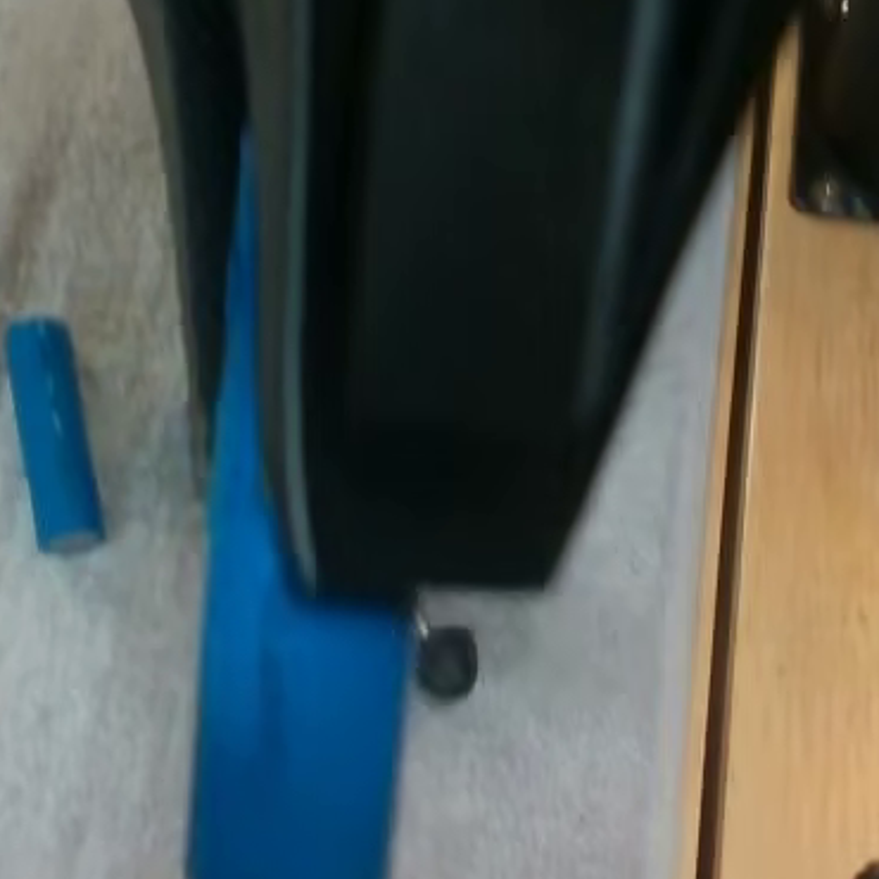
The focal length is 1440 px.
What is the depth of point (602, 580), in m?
0.384
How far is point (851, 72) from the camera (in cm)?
41.2
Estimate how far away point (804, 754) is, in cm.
36.9
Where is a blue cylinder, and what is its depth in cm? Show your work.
Position in the image: (39, 348)
Endpoints: (33, 320), (73, 549)
Size in the image = sqrt((73 - 33)**2 + (549 - 320)**2) = 232 px
Real size ~ 6.5 cm
Distance from the camera = focal length * real size / size in the image = 1440 * 6.5 / 232 = 40.3 cm
